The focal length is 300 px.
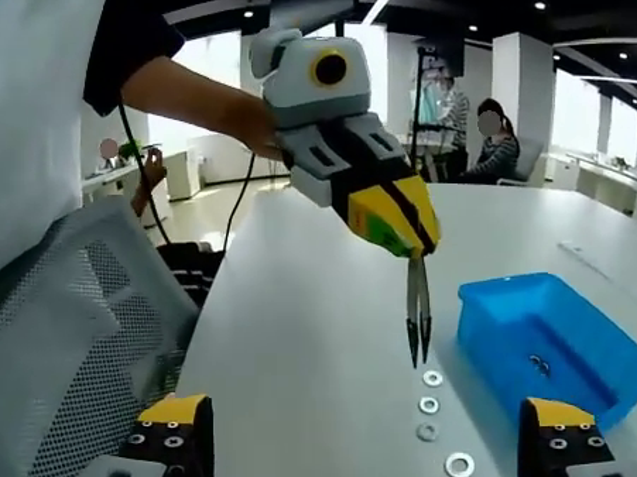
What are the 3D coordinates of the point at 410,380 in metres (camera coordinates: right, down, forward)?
(0.068, 0.109, 0.202)

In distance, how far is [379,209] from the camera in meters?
0.15

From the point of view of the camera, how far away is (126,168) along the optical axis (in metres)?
2.84

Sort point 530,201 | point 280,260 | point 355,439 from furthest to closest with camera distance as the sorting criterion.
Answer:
point 530,201
point 280,260
point 355,439

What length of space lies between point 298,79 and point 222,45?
15.537ft

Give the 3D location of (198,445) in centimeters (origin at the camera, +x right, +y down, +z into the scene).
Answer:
(-4.3, 6.6, 7.6)

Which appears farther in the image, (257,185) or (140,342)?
(257,185)

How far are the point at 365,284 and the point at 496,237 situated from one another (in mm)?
275

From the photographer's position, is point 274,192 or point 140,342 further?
point 274,192

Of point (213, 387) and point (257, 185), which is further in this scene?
point (257, 185)

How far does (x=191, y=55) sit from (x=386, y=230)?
16.236ft

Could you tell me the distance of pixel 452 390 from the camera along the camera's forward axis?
7.35 inches

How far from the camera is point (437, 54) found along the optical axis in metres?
1.61

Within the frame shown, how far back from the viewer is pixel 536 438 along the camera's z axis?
59mm

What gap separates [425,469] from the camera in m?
0.13

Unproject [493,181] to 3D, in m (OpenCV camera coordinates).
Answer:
(1.284, -0.462, 1.930)

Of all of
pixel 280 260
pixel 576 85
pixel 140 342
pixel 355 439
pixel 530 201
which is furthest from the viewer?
pixel 576 85

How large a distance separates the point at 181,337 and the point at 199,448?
0.23 metres

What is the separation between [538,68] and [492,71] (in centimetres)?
87.4

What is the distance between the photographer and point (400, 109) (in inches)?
159.68

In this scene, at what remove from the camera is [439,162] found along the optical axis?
2329 millimetres

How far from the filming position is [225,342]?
0.853 feet

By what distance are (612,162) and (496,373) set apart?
5.82 meters
